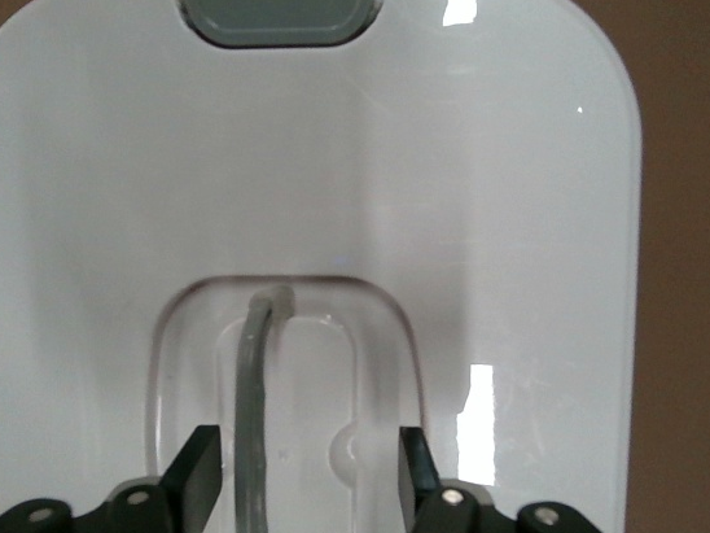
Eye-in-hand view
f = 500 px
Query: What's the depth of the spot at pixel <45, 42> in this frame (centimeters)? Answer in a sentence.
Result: From the lens, the spot at pixel <45, 42> is about 16.1 cm away.
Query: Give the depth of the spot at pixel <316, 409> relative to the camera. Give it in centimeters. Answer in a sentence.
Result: Looking through the camera, the spot at pixel <316, 409> is about 17.3 cm away.
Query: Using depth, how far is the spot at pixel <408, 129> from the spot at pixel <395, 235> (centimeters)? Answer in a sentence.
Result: A straight line from the spot at pixel <408, 129> to the spot at pixel <395, 235> would be 3.4 cm long.
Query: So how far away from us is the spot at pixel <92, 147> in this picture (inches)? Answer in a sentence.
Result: The distance between the lens and the spot at pixel <92, 147> is 6.4 in.
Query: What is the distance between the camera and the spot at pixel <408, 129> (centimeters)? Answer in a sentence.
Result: The estimated depth of the spot at pixel <408, 129> from the camera is 16.4 cm.
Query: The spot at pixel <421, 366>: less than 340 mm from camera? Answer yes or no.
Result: yes
